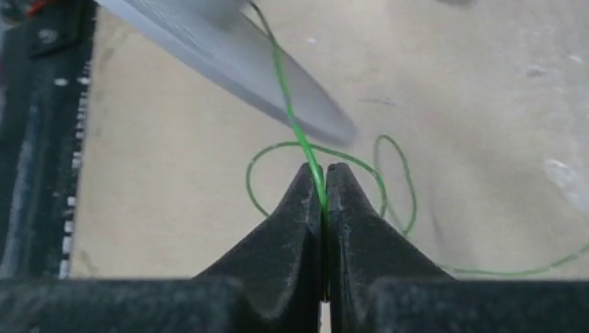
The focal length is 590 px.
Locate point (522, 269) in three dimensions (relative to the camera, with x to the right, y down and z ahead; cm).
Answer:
(11.9, 5.4, 30.7)

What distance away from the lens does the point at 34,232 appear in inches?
20.01

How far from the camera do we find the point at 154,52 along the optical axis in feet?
1.643

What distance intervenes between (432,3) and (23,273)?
384mm

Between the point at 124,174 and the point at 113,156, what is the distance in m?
0.022

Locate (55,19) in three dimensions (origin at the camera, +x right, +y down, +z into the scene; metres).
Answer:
(-0.228, -0.140, 0.568)

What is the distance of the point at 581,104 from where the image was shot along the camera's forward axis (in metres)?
0.311

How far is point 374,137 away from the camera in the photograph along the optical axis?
371 millimetres

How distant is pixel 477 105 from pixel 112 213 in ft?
0.956

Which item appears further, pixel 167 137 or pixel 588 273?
pixel 167 137

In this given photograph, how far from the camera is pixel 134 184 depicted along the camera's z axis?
0.470 metres

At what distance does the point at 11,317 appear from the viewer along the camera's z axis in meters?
0.035

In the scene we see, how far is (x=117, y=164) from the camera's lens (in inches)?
19.13

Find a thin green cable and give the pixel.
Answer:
[288, 100]

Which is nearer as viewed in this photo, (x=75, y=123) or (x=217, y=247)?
(x=217, y=247)

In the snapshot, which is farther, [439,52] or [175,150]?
[175,150]

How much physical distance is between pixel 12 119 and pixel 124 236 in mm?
195

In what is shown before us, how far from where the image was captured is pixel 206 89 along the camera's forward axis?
0.457m
